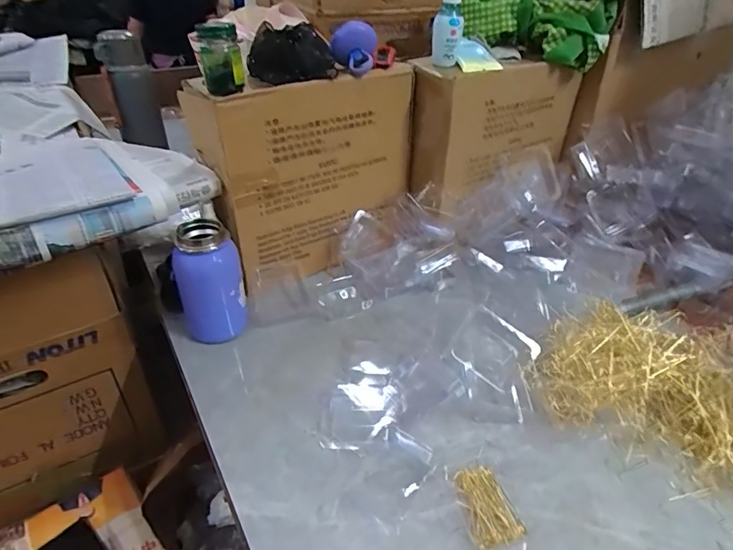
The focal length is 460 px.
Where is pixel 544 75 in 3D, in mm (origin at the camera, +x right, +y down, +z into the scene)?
(265, -297, 692)

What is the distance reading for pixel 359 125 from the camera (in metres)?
0.637

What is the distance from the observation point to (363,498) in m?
0.423

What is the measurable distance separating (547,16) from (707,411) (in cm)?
54.3

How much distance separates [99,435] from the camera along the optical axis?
730mm

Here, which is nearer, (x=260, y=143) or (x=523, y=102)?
(x=260, y=143)

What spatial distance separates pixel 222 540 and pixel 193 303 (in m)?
0.386

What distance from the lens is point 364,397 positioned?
51.0 cm

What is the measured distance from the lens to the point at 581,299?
2.103 ft

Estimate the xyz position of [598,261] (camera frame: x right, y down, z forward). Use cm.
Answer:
(33.2, -1.9, 66.5)

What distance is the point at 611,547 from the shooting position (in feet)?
1.293

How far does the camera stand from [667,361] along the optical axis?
47.9 cm

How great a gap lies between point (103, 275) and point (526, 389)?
21.35 inches

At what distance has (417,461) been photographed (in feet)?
1.479

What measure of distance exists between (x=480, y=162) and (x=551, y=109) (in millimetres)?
165

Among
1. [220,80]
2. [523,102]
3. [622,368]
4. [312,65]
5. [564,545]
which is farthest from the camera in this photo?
[523,102]

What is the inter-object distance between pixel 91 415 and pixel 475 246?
63.1cm

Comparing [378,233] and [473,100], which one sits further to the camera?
[378,233]

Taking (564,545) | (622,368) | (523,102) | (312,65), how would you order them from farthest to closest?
(523,102) > (312,65) > (622,368) > (564,545)

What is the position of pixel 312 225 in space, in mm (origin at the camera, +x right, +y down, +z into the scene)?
(-78, -72, 667)

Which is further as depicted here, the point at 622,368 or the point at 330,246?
the point at 330,246

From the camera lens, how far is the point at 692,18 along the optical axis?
0.704 metres

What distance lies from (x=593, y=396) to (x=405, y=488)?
21.2cm
